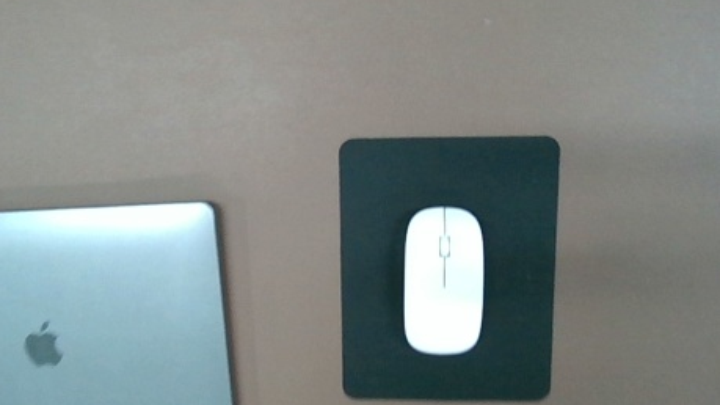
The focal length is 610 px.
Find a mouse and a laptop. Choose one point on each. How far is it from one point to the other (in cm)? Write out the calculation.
Mouse: pixel (444, 247), depth ≈ 44.3 cm
Laptop: pixel (13, 325), depth ≈ 49.1 cm
Difference in the image plane ≈ 34.8 cm
Depth difference = 49.1 − 44.3 = 4.8 cm
Distance = √(difference in the image plane² + depth difference²) = √(34.8² + 4.8²) = 35.1 cm
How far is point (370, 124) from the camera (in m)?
0.456
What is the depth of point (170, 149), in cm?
46.8
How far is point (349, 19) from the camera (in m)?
0.445
